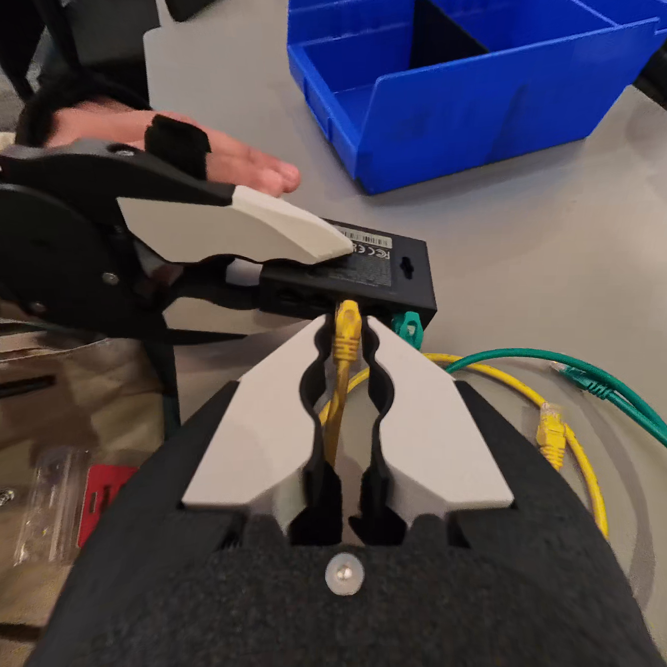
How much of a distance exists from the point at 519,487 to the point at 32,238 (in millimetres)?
180

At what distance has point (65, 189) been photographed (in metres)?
0.123

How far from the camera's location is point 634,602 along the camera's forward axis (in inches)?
1.76

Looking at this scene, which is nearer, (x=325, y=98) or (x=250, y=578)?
(x=250, y=578)

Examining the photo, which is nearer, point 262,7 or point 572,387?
point 572,387

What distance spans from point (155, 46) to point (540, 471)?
26.92 inches

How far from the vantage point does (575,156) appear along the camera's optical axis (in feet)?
1.119

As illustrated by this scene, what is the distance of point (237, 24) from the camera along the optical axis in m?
0.538

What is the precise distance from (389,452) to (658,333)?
288 millimetres

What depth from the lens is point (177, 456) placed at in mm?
73

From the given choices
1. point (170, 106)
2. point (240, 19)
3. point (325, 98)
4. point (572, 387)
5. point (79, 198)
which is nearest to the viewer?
point (79, 198)

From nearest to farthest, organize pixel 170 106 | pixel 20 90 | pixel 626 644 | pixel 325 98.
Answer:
pixel 626 644 < pixel 325 98 < pixel 170 106 < pixel 20 90

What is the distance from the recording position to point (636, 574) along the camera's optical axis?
0.160 m

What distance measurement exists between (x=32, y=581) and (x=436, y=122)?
1.379ft

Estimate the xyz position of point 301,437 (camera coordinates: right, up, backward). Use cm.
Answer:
(-0.7, -2.6, -7.6)

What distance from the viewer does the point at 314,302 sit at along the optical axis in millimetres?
154

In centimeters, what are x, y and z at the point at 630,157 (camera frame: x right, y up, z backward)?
(31.7, 18.3, -33.6)

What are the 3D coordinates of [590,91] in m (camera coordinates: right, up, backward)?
(0.239, 0.221, -0.299)

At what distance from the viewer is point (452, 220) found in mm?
304

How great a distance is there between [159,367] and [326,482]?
0.666 ft

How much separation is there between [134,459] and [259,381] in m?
0.231

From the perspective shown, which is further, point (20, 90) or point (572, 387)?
point (20, 90)

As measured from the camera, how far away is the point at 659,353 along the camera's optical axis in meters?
0.225
